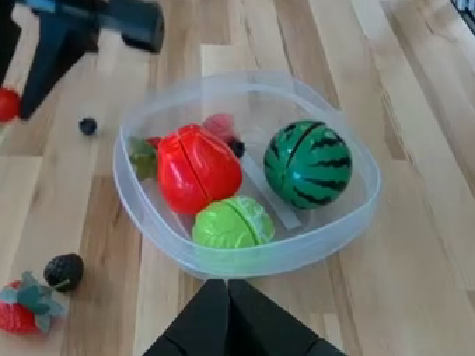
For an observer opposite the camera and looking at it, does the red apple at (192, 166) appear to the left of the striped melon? No
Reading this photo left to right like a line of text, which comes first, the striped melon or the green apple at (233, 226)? The green apple
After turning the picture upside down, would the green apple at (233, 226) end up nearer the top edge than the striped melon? Yes
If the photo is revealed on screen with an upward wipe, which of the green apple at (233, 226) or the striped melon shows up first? The green apple
